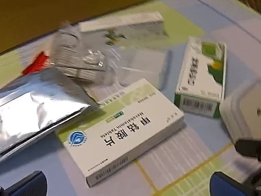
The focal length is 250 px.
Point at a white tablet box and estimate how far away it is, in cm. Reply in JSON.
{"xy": [125, 129], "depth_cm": 24.8}
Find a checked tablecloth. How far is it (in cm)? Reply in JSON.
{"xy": [160, 168], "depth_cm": 24.8}
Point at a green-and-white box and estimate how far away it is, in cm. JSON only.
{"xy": [202, 76], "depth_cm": 28.6}
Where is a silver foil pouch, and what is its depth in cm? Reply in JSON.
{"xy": [16, 117], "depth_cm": 23.8}
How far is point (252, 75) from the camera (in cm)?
33.2
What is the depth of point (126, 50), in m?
0.367
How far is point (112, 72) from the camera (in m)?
0.340
